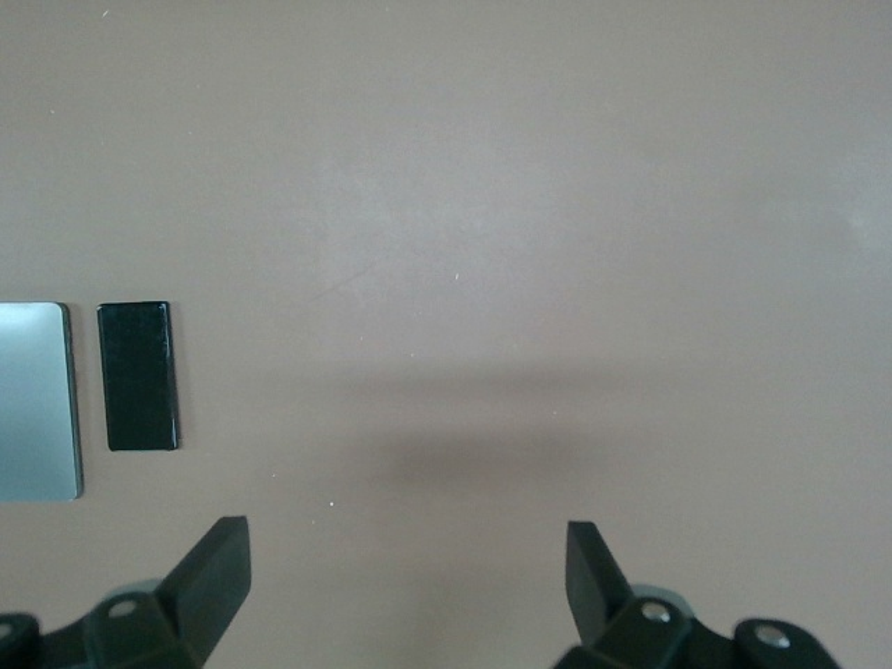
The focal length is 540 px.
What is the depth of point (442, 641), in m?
0.590
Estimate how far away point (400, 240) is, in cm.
55.2
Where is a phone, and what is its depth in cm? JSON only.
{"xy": [134, 328], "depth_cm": 55.8}
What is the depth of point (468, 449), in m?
0.571
